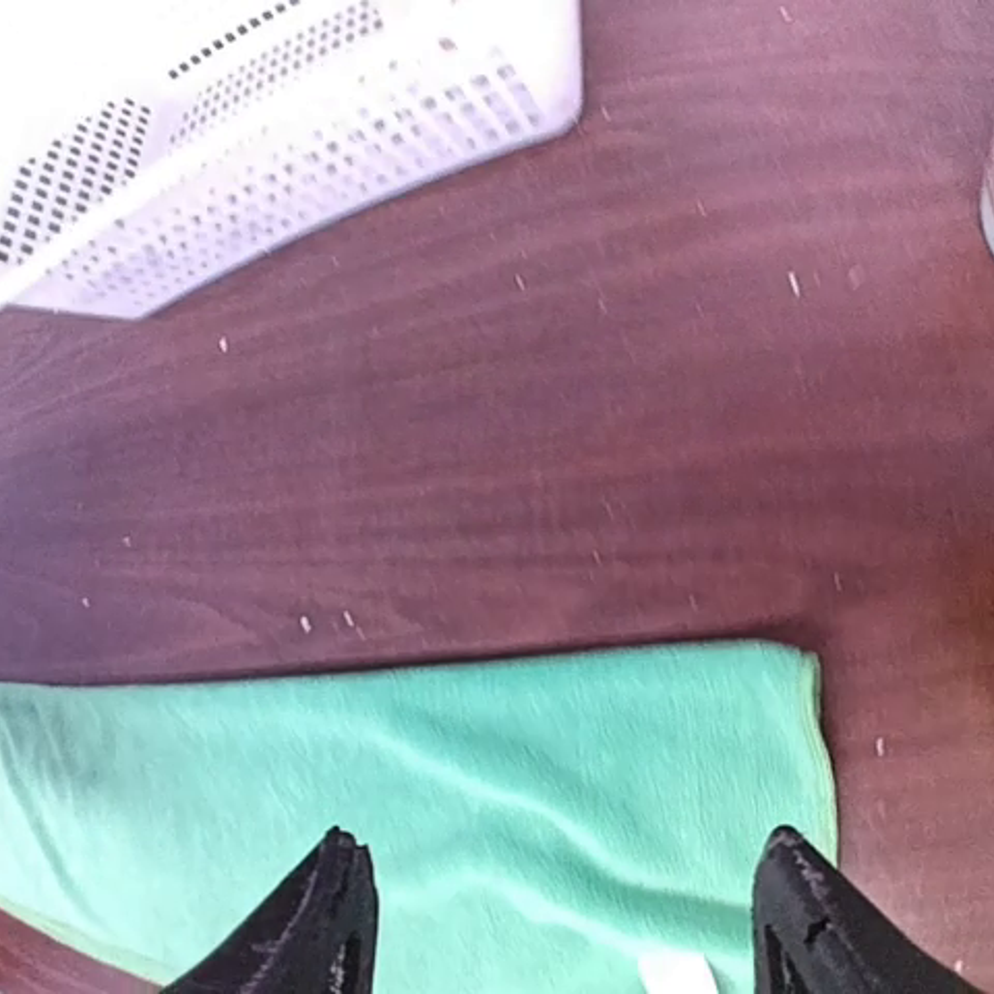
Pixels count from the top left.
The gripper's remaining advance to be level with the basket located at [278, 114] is 0.171 metres.
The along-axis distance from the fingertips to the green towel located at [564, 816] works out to 0.091 metres.
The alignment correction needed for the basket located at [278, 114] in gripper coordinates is 0.093 metres to the left and 0.123 metres up.
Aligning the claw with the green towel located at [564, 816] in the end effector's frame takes 0.003 metres to the right and 0.096 metres down.
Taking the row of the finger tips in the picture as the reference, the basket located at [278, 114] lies above it.
